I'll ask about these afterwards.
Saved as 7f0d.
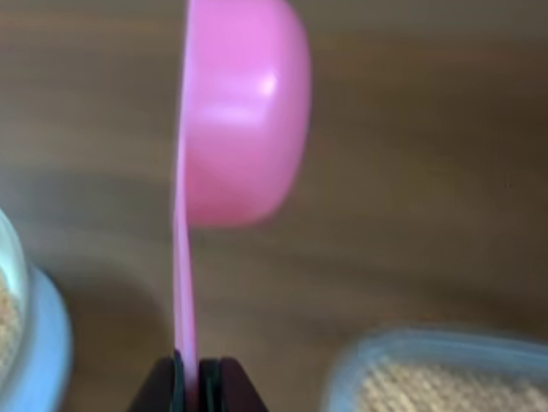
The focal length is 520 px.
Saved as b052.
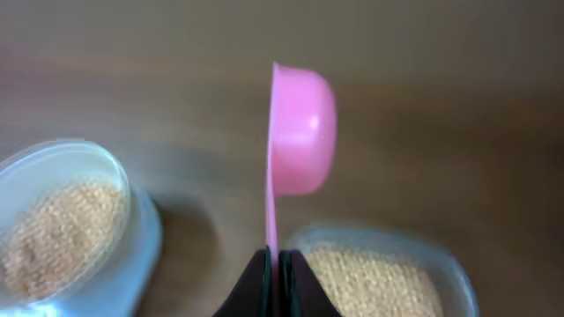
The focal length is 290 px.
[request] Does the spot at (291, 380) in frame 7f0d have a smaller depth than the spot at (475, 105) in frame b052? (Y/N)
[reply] Y
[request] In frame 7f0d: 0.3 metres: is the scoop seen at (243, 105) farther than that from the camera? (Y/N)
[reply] N
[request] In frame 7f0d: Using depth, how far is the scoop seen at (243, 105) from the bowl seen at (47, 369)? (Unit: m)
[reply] 0.260 metres
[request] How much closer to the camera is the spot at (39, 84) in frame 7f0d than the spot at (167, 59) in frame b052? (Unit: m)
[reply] 0.094 metres
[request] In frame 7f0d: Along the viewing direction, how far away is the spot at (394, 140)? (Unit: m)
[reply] 0.419 metres
